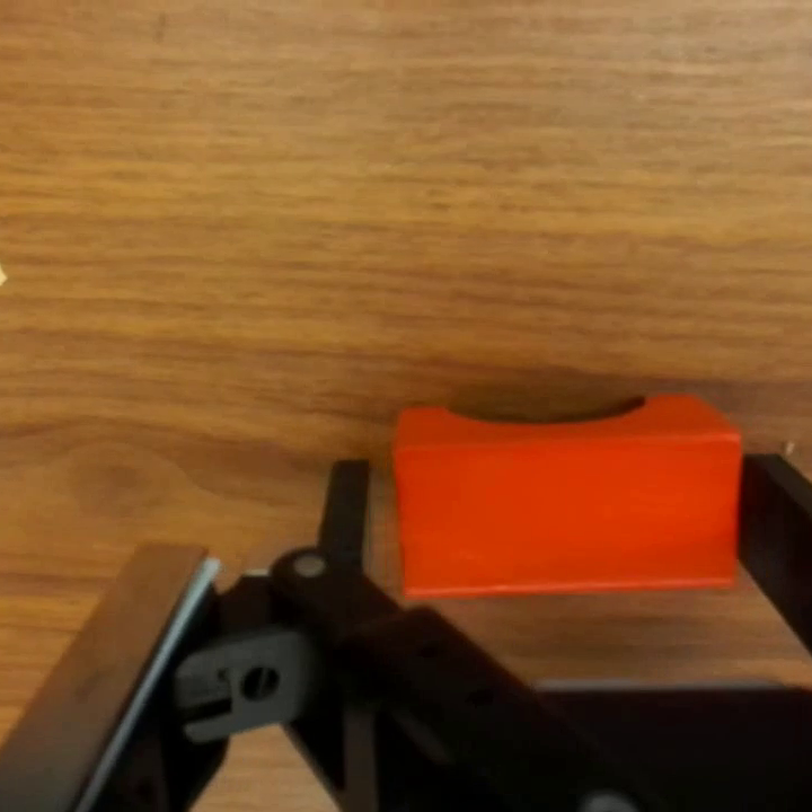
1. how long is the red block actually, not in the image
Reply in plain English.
6.2 cm.
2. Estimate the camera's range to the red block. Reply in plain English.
Close to 15.0 cm.
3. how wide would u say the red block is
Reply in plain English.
It's about 3.1 cm across.
